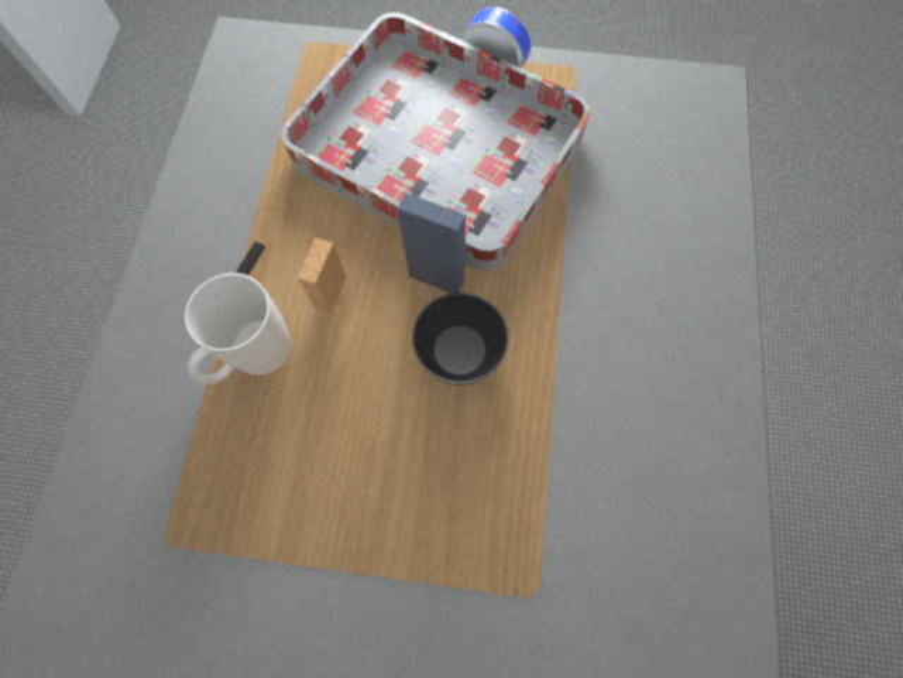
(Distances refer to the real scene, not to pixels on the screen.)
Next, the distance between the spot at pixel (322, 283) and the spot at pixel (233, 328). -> 122 mm
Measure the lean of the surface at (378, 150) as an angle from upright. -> 90 degrees
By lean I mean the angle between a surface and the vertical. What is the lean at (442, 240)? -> 0 degrees
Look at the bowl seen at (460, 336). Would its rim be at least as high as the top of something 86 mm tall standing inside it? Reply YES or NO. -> NO
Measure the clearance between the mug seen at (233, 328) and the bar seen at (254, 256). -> 44 mm
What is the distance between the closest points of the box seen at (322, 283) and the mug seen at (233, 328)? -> 33 mm
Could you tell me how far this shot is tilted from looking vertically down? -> 20 degrees
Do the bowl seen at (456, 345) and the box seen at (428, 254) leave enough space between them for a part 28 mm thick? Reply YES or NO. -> NO
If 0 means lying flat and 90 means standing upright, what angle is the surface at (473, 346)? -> 0 degrees
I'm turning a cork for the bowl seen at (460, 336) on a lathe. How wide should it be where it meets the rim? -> 97 mm
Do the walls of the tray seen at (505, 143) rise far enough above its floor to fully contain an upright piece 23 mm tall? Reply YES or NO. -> YES
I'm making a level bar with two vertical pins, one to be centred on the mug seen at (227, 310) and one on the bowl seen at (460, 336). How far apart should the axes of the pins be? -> 223 mm
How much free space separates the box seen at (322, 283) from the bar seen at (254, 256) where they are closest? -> 88 mm
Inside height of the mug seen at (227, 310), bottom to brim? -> 101 mm
